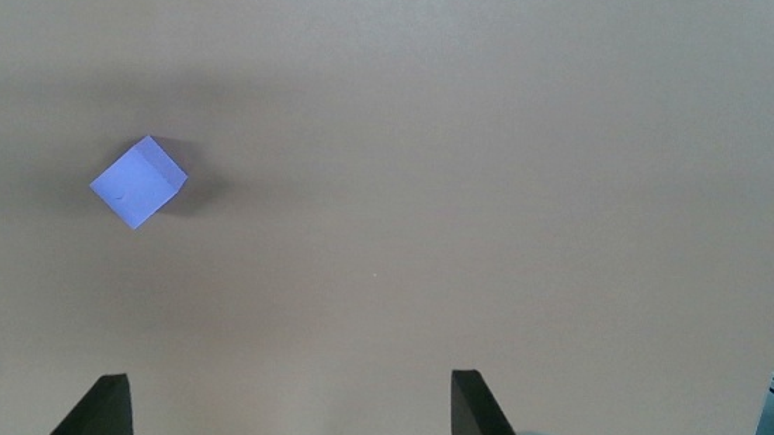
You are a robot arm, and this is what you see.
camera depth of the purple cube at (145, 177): 0.52 m
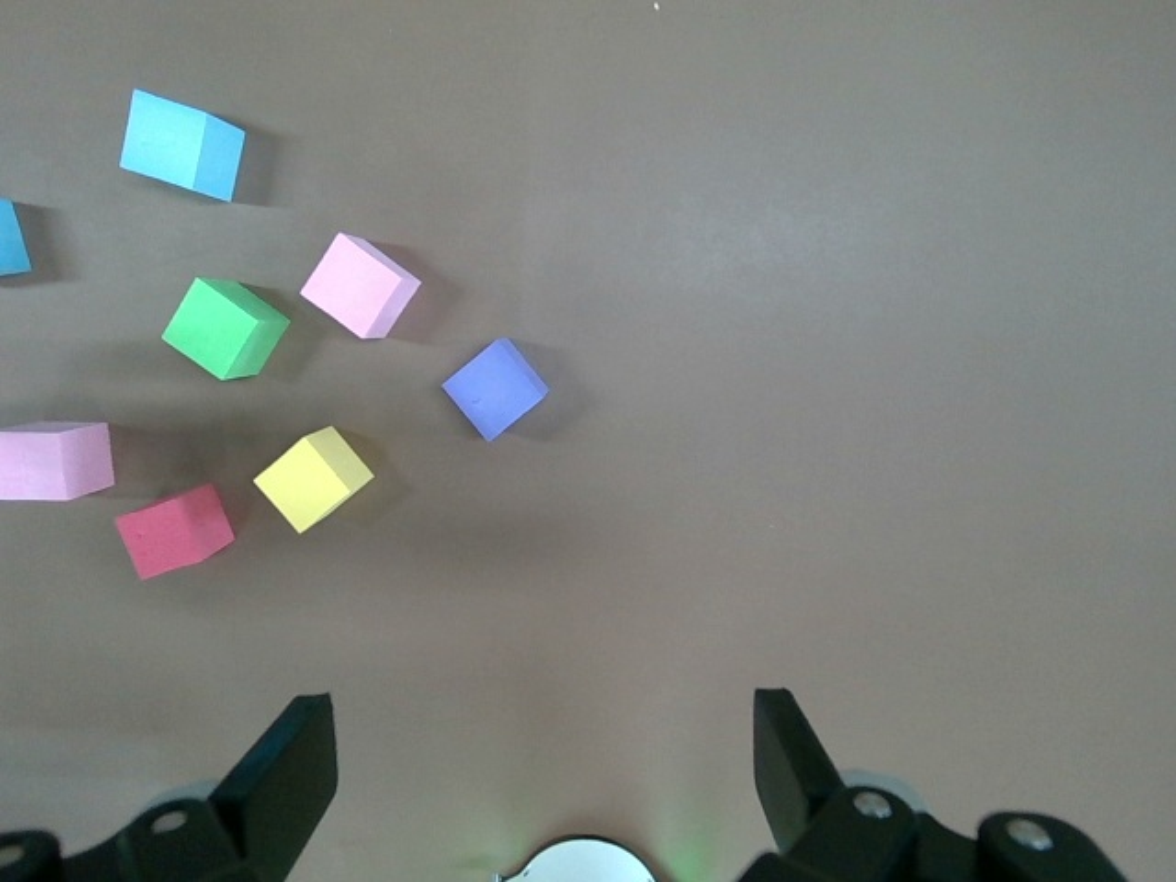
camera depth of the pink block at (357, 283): 0.56 m
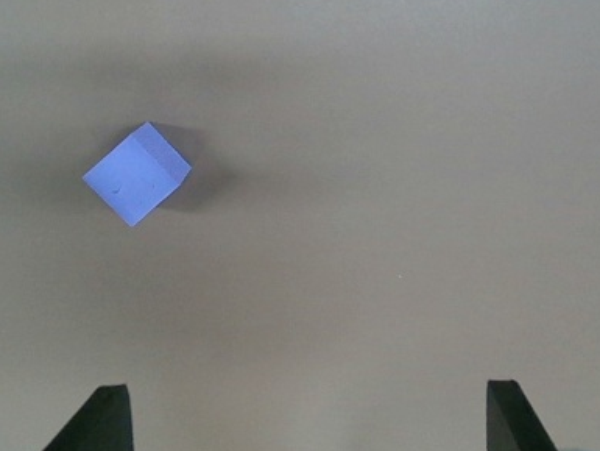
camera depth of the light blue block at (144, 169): 0.52 m
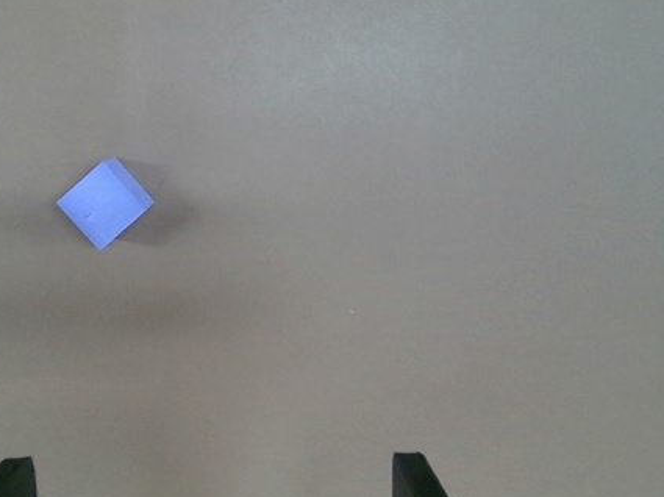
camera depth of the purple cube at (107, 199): 0.56 m
